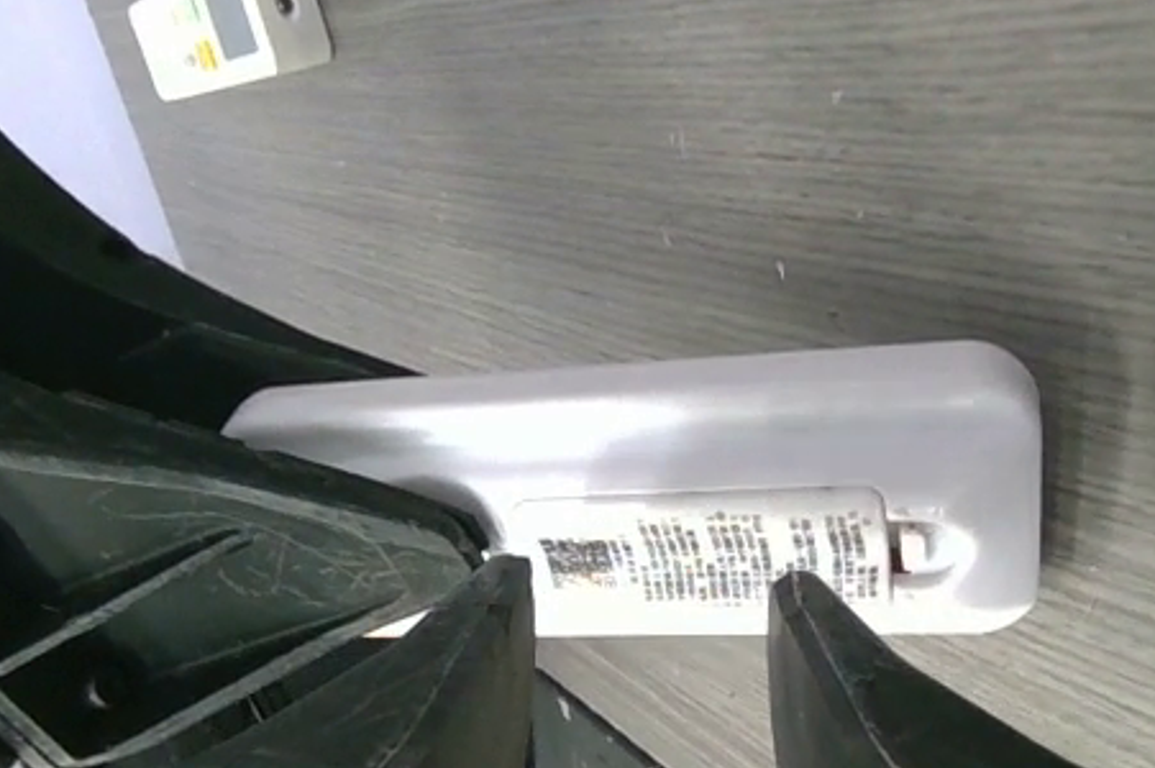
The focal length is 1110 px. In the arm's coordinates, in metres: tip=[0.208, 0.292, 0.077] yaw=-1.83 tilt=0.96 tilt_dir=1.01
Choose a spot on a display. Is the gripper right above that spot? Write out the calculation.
Display: pixel (229, 16)
Spot straight below the gripper: (770, 525)
Error right in the image ~ -0.265 m
Error up in the image ~ 0.012 m
Image right, in the arm's axes = (cos(yaw), sin(yaw)) = (cos(-1.83), sin(-1.83)) = (-0.256, -0.967)
Image up, in the arm's axes = (-sin(yaw), cos(yaw)) = (0.967, -0.256)
Move = error right * image right + error up * image up = -0.265 * (-0.256, -0.967) + 0.012 * (0.967, -0.256) = (0.079, 0.253) m
Target = tip + move = (0.208, 0.292) + (0.079, 0.253) = (0.287, 0.545) m
Length of the move = sqrt(0.079**2 + 0.253**2) = 0.265 m
Lined up (within 0.02 m)? 0.265 >= 0.02, so no
